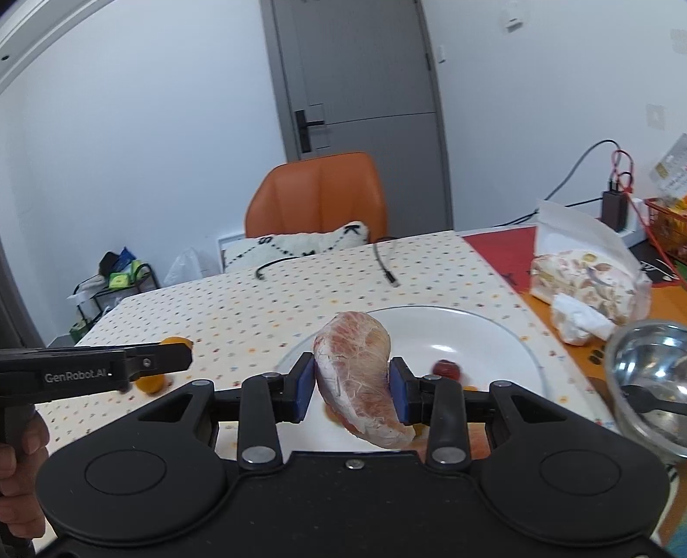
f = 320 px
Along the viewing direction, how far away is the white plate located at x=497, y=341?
Approx. 24.5 centimeters.

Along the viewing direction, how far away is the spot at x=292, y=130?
Approx. 159.4 centimeters.

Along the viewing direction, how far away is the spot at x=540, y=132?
Approx. 83.5 centimeters.

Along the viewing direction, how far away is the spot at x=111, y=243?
Approx. 173.6 centimeters.

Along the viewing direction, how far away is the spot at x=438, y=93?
Approx. 154.8 centimeters.

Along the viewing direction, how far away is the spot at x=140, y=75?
Approx. 135.2 centimeters.

